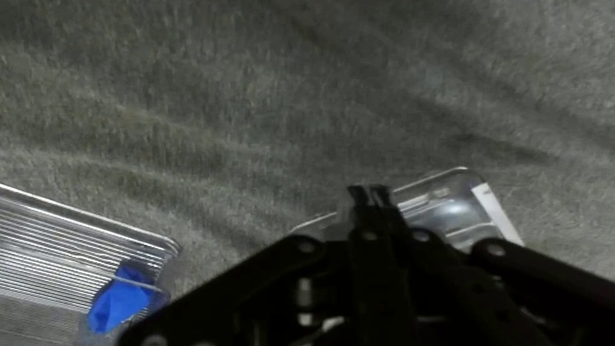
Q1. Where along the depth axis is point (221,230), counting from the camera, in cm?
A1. 24.8 cm

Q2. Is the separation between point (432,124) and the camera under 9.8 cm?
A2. No

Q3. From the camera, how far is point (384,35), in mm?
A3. 183 mm

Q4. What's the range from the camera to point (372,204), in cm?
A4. 15.2 cm

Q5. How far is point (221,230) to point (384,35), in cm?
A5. 13.4 cm

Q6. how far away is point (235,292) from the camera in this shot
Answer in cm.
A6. 10.0 cm

